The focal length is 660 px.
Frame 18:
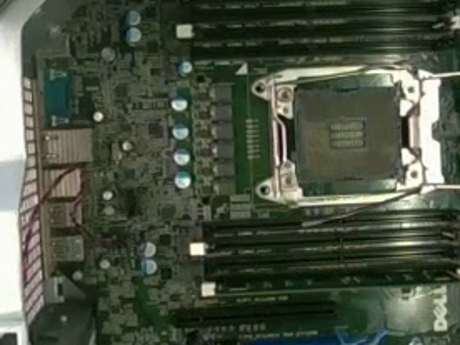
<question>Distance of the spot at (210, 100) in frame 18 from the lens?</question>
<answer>Approximately 14.0 inches</answer>
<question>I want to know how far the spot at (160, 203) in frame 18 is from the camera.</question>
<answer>Approximately 14.1 inches</answer>
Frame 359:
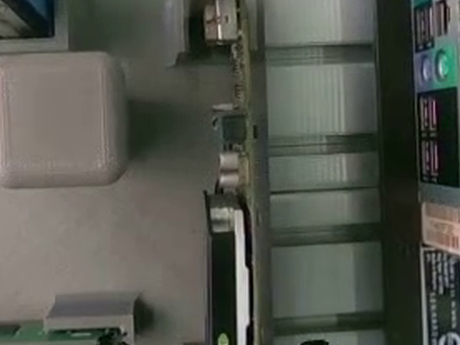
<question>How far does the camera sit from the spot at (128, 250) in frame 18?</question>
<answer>Approximately 14.1 inches</answer>
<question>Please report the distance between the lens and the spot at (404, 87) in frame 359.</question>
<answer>Approximately 10.9 inches</answer>
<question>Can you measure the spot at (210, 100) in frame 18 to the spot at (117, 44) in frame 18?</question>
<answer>Approximately 2.3 inches</answer>
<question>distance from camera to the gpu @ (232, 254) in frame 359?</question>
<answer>Approximately 8.2 inches</answer>
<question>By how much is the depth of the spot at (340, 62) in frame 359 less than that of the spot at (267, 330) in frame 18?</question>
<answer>2.9 inches</answer>
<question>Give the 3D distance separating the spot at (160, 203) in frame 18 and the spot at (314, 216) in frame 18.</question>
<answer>Approximately 3.3 inches</answer>
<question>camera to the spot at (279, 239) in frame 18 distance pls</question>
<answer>Approximately 14.3 inches</answer>
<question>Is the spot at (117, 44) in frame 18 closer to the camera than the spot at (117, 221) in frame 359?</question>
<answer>Nope</answer>
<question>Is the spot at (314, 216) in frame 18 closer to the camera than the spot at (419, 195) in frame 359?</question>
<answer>Nope</answer>
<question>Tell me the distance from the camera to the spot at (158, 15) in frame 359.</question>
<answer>Approximately 10.9 inches</answer>
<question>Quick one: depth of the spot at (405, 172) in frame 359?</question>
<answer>Approximately 11.0 inches</answer>
